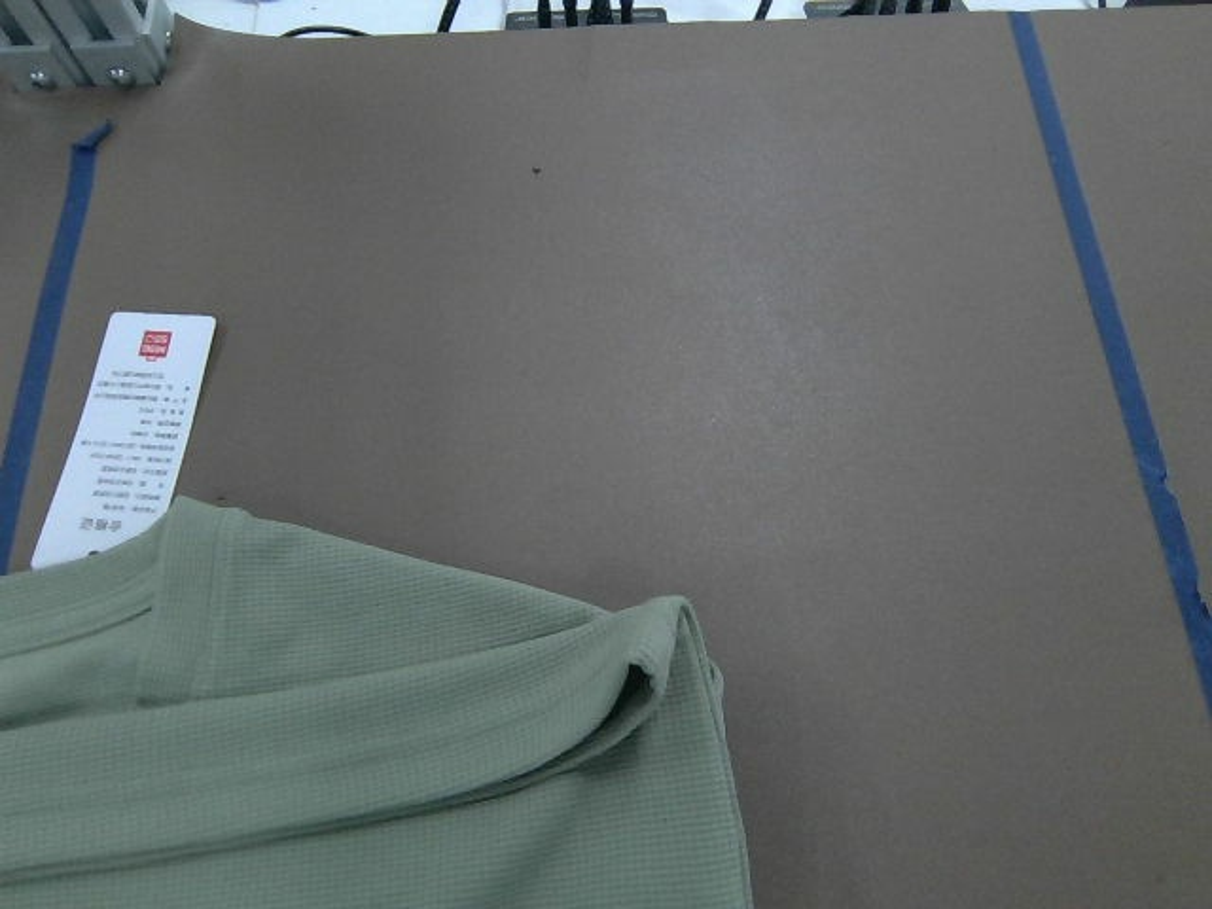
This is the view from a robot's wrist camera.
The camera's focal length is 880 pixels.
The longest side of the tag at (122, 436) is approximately 9.2 centimeters.
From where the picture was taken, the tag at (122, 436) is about 31.1 centimeters away.
